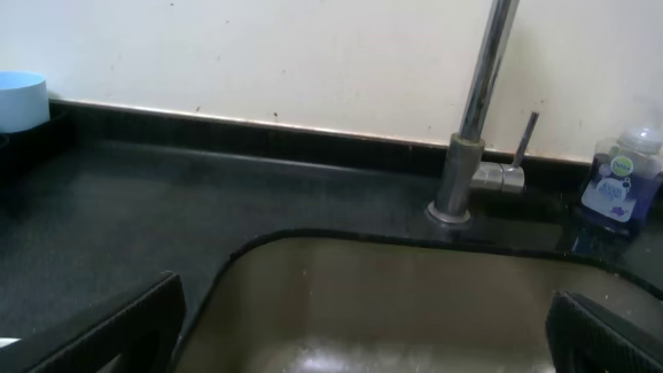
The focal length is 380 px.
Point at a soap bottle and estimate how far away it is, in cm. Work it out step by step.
Position in the image: (631, 170)
Opposite edges: (597, 225), (651, 126)
Apparent size = sqrt((651 - 597)**2 + (225 - 126)**2) = 113 px
True size ~ 13.5 cm
Depth = focal length * true size / apparent size = 380 * 13.5 / 113 = 45.4 cm
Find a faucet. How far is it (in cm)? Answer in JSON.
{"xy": [467, 173], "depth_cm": 41.5}
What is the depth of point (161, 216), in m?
0.357
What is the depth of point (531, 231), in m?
0.412
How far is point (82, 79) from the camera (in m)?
0.524
